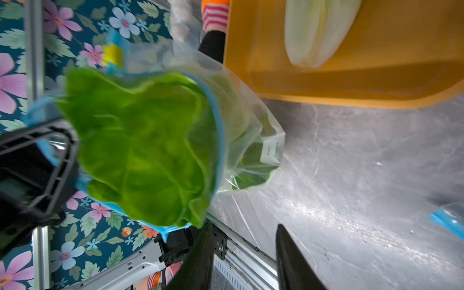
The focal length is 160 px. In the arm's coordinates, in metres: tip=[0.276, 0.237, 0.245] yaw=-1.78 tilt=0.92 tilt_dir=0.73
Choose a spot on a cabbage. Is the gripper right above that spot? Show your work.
Cabbage: at (318, 20)
Going straight down, the gripper lands at: (348, 179)
Offset right in the image ≈ -0.011 m
Offset up in the image ≈ 0.196 m
Image right, in the arm's axes = (cos(yaw), sin(yaw)) = (cos(-1.78), sin(-1.78)) = (-0.208, -0.978)
Image up, in the arm's axes = (-sin(yaw), cos(yaw)) = (0.978, -0.208)
Move = offset right · image right + offset up · image up = -0.011 · (-0.208, -0.978) + 0.196 · (0.978, -0.208) = (0.194, -0.030) m
Target = tip + move = (0.276, 0.237) + (0.194, -0.030) = (0.470, 0.207) m
Length of the move = √(0.194² + (-0.030)²) = 0.196 m
Lined up (within 0.02 m)? 0.196 ≥ 0.02, so no
